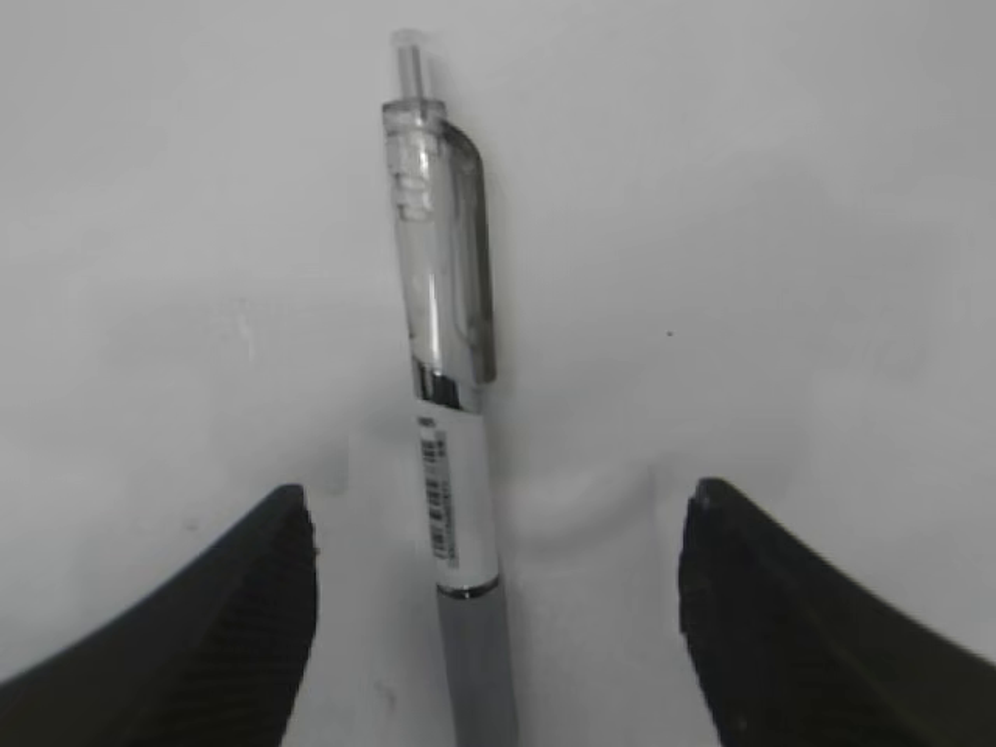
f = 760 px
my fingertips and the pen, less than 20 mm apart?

no

